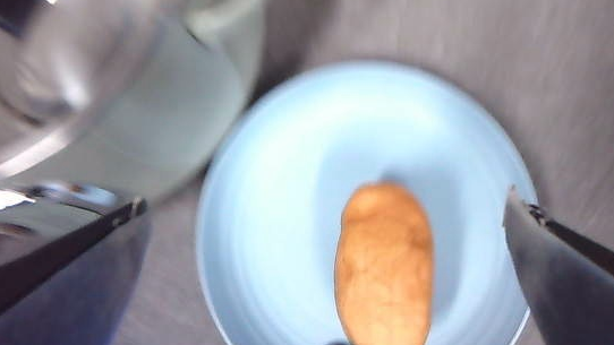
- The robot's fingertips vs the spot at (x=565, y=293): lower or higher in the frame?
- Higher.
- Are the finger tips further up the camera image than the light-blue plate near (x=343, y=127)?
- No.
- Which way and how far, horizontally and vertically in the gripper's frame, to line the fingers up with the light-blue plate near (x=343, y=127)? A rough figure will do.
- 0.01 metres to the right, 0.06 metres down.
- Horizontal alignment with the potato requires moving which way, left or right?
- Right.
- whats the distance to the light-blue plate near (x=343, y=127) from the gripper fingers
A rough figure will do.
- 0.20 metres.
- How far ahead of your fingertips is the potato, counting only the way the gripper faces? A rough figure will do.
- 0.10 metres.
